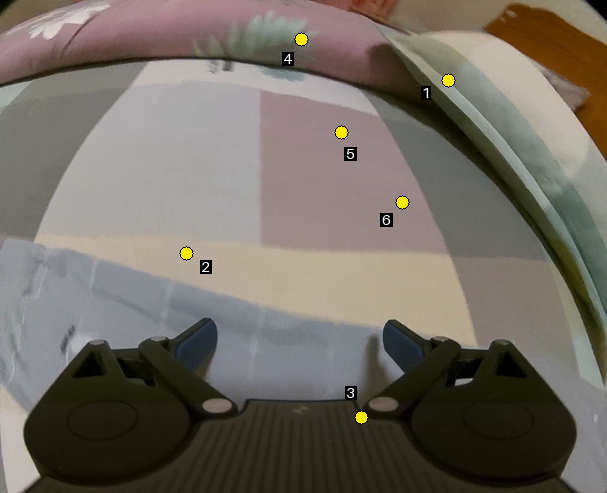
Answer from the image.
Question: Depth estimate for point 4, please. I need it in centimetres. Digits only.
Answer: 35.0

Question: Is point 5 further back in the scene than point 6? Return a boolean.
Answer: true

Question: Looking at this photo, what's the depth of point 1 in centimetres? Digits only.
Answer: 33.6

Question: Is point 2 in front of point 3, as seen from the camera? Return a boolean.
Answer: false

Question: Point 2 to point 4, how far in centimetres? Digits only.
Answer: 38.7

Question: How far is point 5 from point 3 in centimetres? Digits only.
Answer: 31.8

